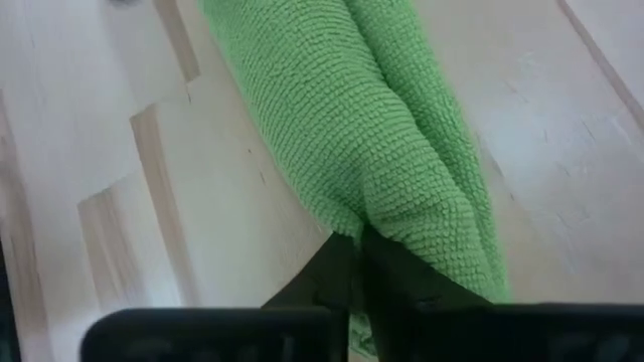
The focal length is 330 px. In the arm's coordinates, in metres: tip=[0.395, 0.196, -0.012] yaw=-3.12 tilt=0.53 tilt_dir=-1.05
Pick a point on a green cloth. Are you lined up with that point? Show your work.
Green cloth: pixel (347, 94)
Spot straight below the gripper: (356, 237)
Error right in the picture ≈ 0.002 m
Error up in the picture ≈ 0.043 m
Picture right, in the arm's axes = (cos(yaw), sin(yaw)) = (cos(-3.12), sin(-3.12)) = (-1.000, -0.022)
Picture up, in the arm's axes = (-sin(yaw), cos(yaw)) = (0.022, -1.000)
Move = error right × picture right + error up × picture up = 0.002 × (-1.000, -0.022) + 0.043 × (0.022, -1.000) = (-0.001, -0.043) m
Goal = tip + move = (0.395, 0.196) + (-0.001, -0.043) = (0.394, 0.153) m
Length of the move = √((-0.001)² + (-0.043)²) = 0.043 m
Lined up (within 0.02 m)? 0.043 ≥ 0.02, so no
